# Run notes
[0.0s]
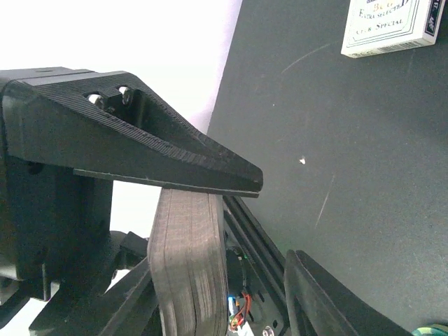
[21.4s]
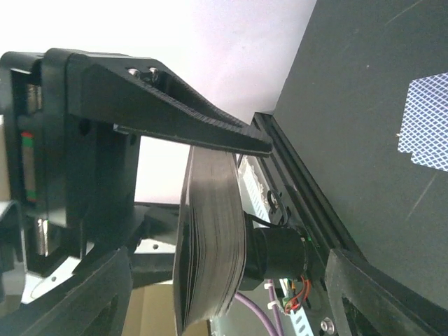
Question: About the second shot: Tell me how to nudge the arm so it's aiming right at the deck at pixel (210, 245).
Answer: Shift 0.6 centimetres left and 1.2 centimetres up.

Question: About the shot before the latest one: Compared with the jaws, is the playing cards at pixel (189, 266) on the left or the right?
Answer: From what I can see, left.

